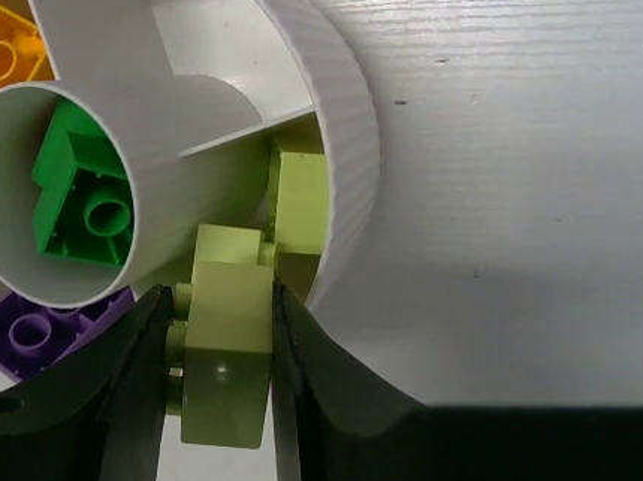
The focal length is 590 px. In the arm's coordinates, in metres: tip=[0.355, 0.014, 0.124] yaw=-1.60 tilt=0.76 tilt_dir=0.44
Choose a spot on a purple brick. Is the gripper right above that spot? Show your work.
Purple brick: pixel (18, 335)
Where the gripper would land: (222, 297)
Gap right in the picture ≈ -0.078 m
Gap up in the picture ≈ -0.028 m
Picture right, in the arm's axes = (cos(yaw), sin(yaw)) = (cos(-1.60), sin(-1.60)) = (-0.029, -1.000)
Picture up, in the arm's axes = (-sin(yaw), cos(yaw)) = (1.000, -0.029)
Move = gap right · picture right + gap up · picture up = -0.078 · (-0.029, -1.000) + (-0.028) · (1.000, -0.029) = (-0.026, 0.079) m
New position = tip + move = (0.355, 0.014) + (-0.026, 0.079) = (0.329, 0.093) m
Length of the move = √((-0.026)² + 0.079²) = 0.083 m
Lined up (within 0.02 m)? 0.083 ≥ 0.02, so no
